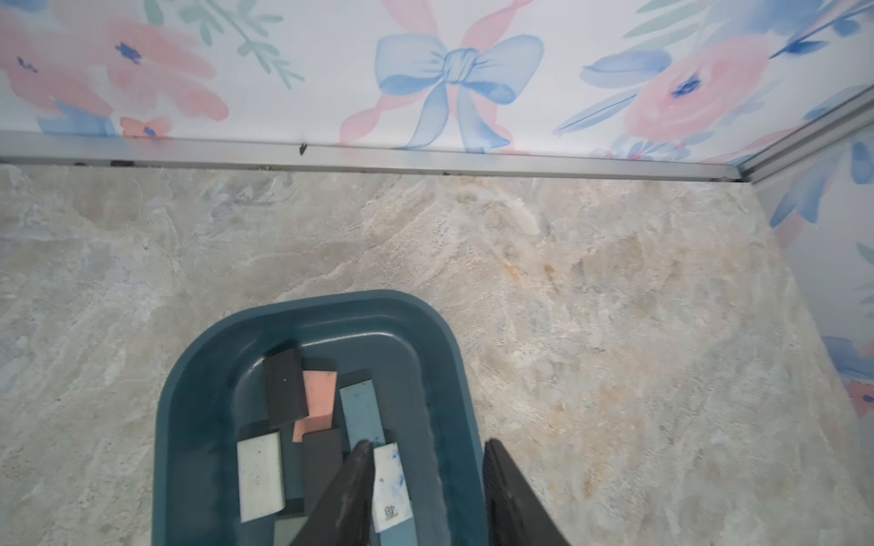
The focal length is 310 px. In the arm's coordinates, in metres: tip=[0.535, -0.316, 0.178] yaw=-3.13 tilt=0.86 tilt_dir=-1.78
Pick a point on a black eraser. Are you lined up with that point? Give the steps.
Black eraser: pixel (283, 372)
Spot straight below the gripper: (384, 422)
Offset right in the picture ≈ -0.072 m
Offset up in the picture ≈ 0.031 m
Picture right, in the arm's axes = (cos(yaw), sin(yaw)) = (cos(-3.13), sin(-3.13)) = (-1.000, -0.012)
Picture up, in the arm's axes = (-sin(yaw), cos(yaw)) = (0.012, -1.000)
Move = offset right × picture right + offset up × picture up = -0.072 × (-1.000, -0.012) + 0.031 × (0.012, -1.000) = (0.072, -0.030) m
Target = tip + move = (0.535, -0.316) + (0.072, -0.030) = (0.607, -0.346) m
Distance to move = √(0.072² + (-0.030)²) = 0.078 m
Lined up (within 0.02 m)? 0.078 ≥ 0.02, so no
